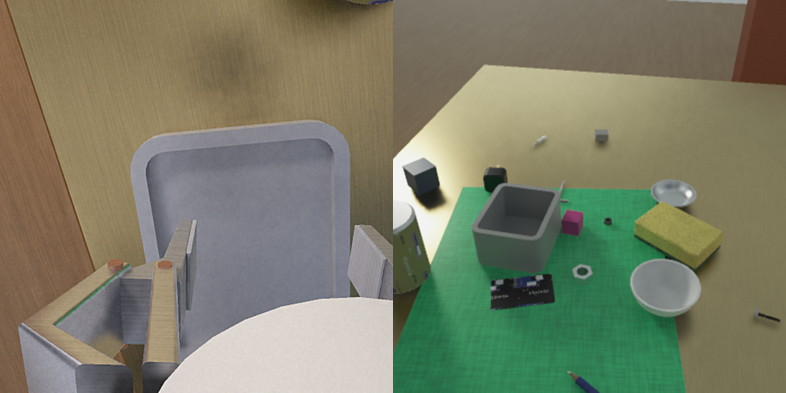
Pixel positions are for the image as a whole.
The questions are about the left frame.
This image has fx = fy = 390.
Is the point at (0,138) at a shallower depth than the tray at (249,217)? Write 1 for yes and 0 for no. 0
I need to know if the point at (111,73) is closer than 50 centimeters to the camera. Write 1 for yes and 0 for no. 1
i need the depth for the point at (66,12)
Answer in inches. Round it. 8
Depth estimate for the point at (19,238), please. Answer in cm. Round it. 103
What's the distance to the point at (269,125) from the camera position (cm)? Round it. 19
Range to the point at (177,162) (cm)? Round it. 21
